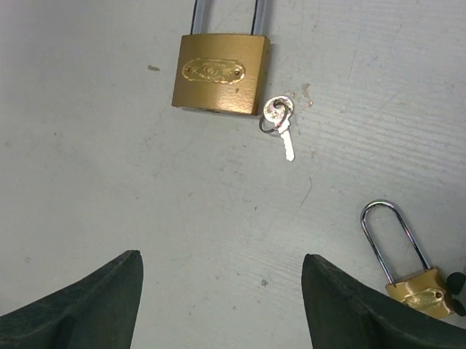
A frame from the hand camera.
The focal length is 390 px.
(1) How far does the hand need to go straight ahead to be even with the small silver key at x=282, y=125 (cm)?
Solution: 12.5 cm
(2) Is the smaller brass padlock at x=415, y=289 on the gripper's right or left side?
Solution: Right
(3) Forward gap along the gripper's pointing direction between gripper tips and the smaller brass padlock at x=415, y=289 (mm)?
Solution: 23 mm
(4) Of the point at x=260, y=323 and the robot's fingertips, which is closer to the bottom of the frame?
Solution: The point at x=260, y=323
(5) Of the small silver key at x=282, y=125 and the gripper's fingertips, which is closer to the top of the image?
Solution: The small silver key at x=282, y=125
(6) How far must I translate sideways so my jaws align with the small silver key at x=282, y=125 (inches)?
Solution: 1.5 in right
